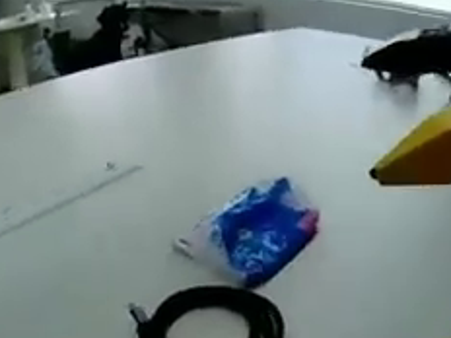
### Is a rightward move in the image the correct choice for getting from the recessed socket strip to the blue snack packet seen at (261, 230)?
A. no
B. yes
B.

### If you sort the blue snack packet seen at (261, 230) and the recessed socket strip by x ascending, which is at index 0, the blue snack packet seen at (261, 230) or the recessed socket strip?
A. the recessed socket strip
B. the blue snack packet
A.

